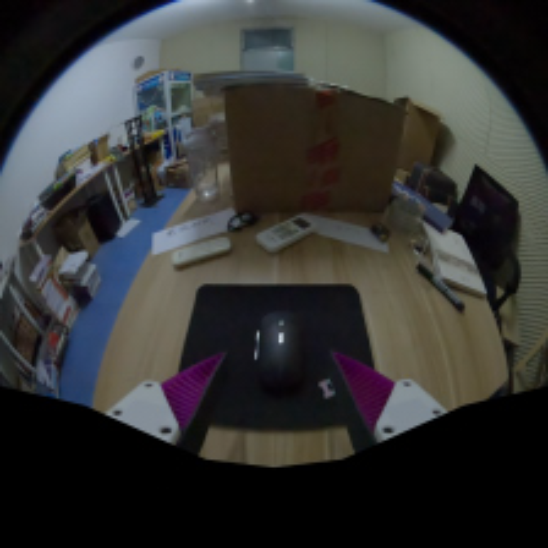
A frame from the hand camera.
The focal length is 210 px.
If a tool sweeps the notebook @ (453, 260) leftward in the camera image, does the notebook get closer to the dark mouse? yes
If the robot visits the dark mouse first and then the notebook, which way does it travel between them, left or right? right
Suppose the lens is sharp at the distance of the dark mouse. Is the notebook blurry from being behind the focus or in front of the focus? behind the focus
